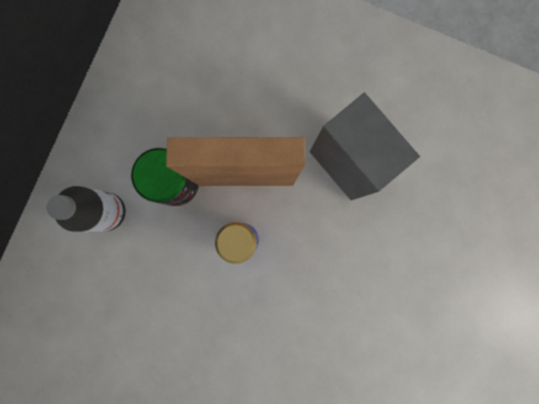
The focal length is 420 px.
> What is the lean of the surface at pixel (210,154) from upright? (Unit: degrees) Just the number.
90
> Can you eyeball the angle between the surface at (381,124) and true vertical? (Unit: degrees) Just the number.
90
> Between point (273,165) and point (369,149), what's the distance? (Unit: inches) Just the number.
5.0
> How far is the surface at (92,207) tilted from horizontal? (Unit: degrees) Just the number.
59
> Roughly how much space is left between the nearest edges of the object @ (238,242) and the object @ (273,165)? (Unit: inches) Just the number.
2.3
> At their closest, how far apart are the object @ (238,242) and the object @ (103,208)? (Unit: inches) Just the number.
6.4
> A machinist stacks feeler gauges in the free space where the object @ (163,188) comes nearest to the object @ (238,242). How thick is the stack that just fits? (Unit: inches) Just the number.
2.9
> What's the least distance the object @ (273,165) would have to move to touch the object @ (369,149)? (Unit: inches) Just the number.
1.4
